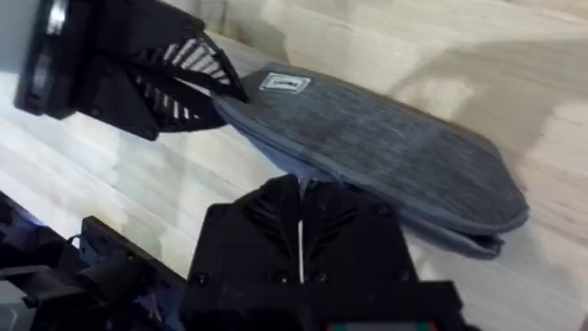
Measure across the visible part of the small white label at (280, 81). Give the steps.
Actual span ≈ 3.6 cm
Edge pixels: (263, 80), (307, 85)
Apparent span = sqrt((307 - 263)^2 + (85 - 80)^2) = 44 px
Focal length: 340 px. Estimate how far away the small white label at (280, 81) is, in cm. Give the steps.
Distance from the camera = focal length * actual span / apparent span = 340 * 3.6 / 44 = 27.8 cm
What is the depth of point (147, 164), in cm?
40.3
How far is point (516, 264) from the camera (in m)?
0.258
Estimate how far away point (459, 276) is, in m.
0.277
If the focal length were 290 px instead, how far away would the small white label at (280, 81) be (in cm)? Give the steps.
Distance from the camera = focal length * actual span / apparent span = 290 * 3.6 / 44 = 23.7 cm
